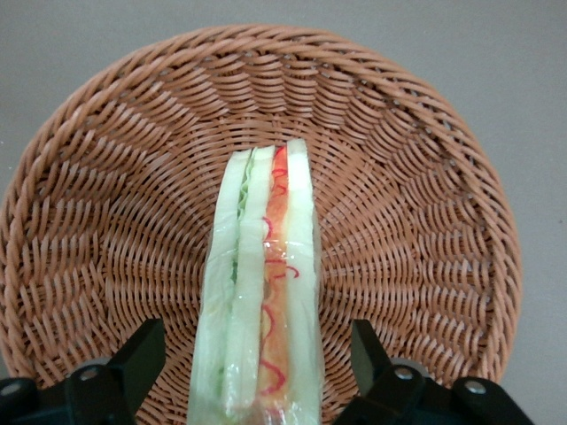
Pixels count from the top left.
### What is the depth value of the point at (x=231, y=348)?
about 0.128 m

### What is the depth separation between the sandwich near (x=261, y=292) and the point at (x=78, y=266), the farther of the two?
about 0.080 m

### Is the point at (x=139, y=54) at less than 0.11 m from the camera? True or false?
false

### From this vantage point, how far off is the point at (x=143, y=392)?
about 0.127 m

